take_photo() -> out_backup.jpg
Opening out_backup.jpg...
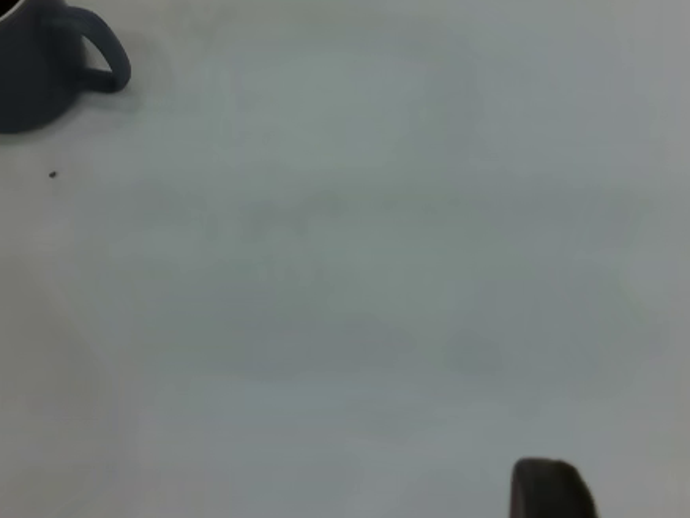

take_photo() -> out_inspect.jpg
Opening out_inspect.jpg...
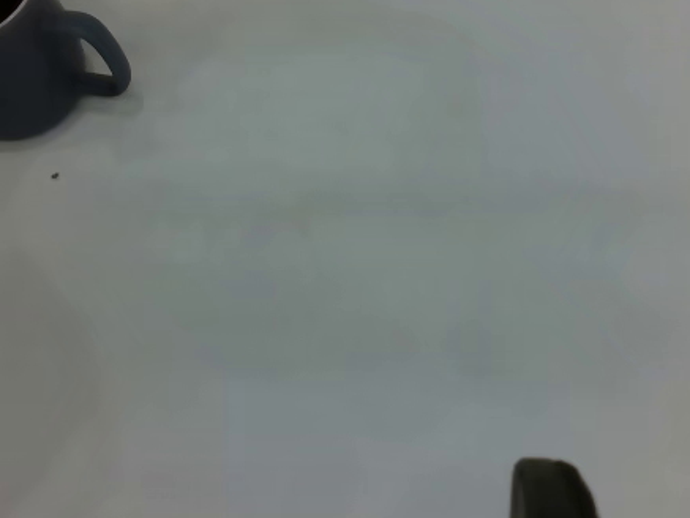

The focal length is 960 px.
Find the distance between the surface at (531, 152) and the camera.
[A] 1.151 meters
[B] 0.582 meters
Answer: [B]
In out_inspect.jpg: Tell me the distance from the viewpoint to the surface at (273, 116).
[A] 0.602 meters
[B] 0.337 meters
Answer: [A]
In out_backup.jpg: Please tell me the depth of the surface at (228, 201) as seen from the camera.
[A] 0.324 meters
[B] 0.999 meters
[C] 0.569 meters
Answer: [C]
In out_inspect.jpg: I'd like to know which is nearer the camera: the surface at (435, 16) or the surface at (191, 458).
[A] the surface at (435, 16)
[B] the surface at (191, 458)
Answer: [B]
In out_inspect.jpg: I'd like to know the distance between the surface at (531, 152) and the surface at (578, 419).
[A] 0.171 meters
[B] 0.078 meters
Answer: [A]
